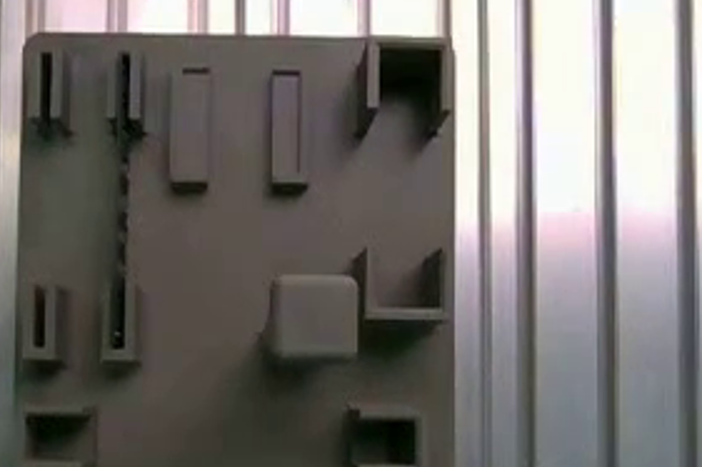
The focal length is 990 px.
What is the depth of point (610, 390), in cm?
47.6
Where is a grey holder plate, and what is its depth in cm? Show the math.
Pixel: (238, 208)
Opposite edges: (21, 263), (450, 263)
Size in the image = 450 - 21 = 429 px
Actual size ≈ 19.9 cm
Distance = focal length · actual size / size in the image = 990 · 19.9 / 429 = 45.9 cm
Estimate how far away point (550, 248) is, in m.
0.48
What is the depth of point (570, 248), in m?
0.48
